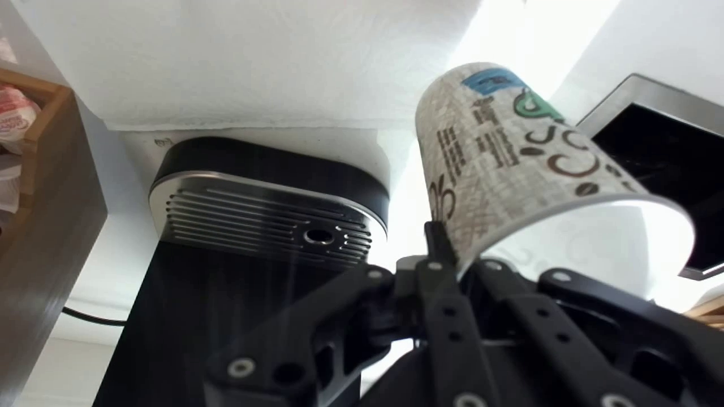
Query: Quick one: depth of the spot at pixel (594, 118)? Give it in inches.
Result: Approximately 11.1 inches
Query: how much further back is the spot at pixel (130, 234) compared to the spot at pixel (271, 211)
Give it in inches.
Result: Approximately 4.9 inches
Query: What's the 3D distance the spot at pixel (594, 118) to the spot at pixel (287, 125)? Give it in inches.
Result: Approximately 8.4 inches
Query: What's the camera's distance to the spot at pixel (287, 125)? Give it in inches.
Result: Approximately 12.0 inches
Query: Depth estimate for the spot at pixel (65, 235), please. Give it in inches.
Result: Approximately 13.2 inches
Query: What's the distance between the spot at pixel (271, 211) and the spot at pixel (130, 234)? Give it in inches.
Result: Approximately 8.7 inches
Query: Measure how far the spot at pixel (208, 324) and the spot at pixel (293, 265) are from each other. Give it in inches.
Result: Approximately 3.6 inches
